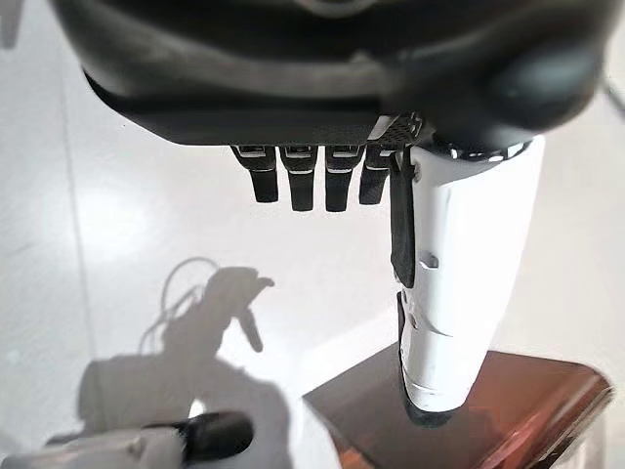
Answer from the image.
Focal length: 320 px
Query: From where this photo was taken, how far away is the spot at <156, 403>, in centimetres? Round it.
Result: roughly 51 centimetres
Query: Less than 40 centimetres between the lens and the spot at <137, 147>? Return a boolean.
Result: false
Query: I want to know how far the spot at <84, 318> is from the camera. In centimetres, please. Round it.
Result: roughly 52 centimetres
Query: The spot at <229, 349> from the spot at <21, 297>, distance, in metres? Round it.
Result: roughly 0.34 metres
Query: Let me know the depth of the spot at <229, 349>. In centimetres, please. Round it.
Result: roughly 57 centimetres
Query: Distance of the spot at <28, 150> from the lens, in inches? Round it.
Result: roughly 23 inches
